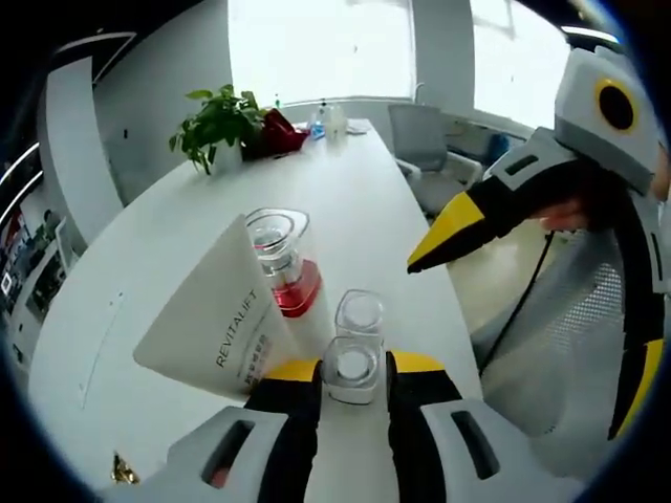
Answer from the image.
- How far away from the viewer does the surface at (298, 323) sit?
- Its depth is about 123 mm.
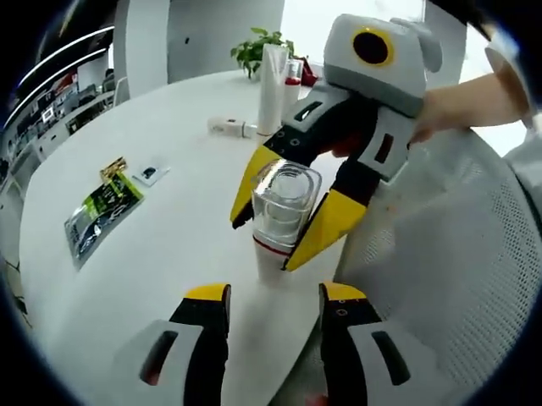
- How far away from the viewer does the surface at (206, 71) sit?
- Its depth is about 2277 mm.
